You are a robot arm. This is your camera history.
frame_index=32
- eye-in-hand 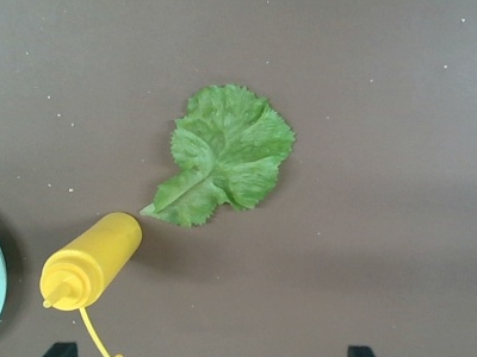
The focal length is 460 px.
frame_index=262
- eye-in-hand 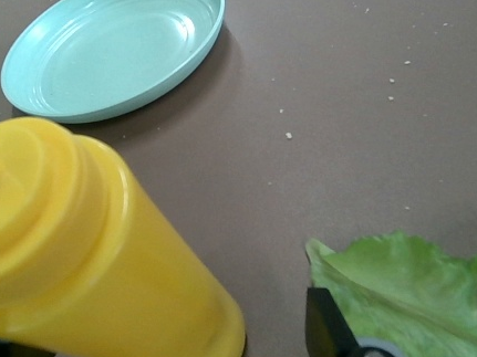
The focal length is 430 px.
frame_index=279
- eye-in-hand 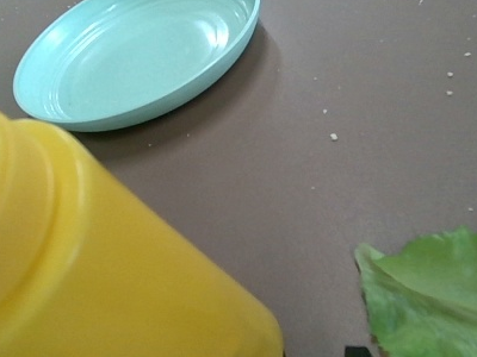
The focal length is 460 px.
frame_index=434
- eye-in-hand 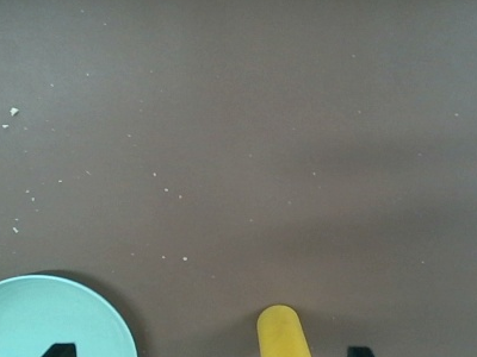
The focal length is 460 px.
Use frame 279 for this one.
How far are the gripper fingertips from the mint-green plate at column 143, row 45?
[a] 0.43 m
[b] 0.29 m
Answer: [b] 0.29 m
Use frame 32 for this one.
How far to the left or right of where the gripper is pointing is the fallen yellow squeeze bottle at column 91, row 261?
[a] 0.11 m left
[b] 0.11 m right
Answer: [a] 0.11 m left
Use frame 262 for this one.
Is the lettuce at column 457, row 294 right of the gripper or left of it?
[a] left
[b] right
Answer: [b] right
